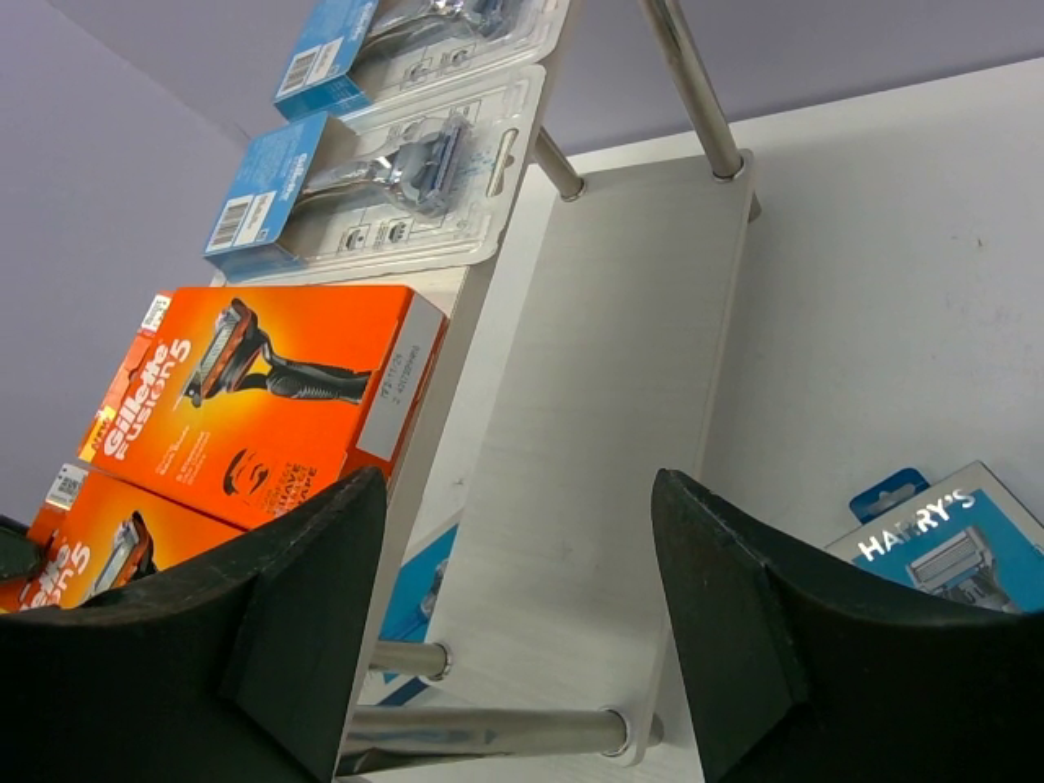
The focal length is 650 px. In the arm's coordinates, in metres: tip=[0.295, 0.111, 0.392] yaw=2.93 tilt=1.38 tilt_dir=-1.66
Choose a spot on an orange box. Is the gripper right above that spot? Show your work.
Orange box: at (263, 392)
Going straight down, the gripper lands at: (817, 633)
Gap right in the picture ≈ -0.132 m
Gap up in the picture ≈ 0.066 m
Picture right, in the arm's axes = (cos(yaw), sin(yaw)) = (cos(2.93), sin(2.93)) = (-0.978, 0.210)
Picture up, in the arm's axes = (-sin(yaw), cos(yaw)) = (-0.210, -0.978)
Move = gap right × picture right + gap up × picture up = -0.132 × (-0.978, 0.210) + 0.066 × (-0.210, -0.978) = (0.115, -0.092) m
Goal = tip + move = (0.295, 0.111) + (0.115, -0.092) = (0.410, 0.019) m
Length of the move = √(0.115² + (-0.092)²) = 0.147 m
Lined up (within 0.02 m)? 0.147 ≥ 0.02, so no
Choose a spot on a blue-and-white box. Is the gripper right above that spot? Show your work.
Blue-and-white box: at (317, 82)
Going straight down, the gripper lands at: (817, 633)
Gap right in the picture ≈ -0.144 m
Gap up in the picture ≈ 0.263 m
Picture right, in the arm's axes = (cos(yaw), sin(yaw)) = (cos(2.93), sin(2.93)) = (-0.978, 0.210)
Picture up, in the arm's axes = (-sin(yaw), cos(yaw)) = (-0.210, -0.978)
Move = gap right × picture right + gap up × picture up = -0.144 × (-0.978, 0.210) + 0.263 × (-0.210, -0.978) = (0.086, -0.287) m
Goal = tip + move = (0.295, 0.111) + (0.086, -0.287) = (0.381, -0.176) m
Length of the move = √(0.086² + (-0.287)²) = 0.300 m
Lined up (within 0.02 m)? 0.300 ≥ 0.02, so no
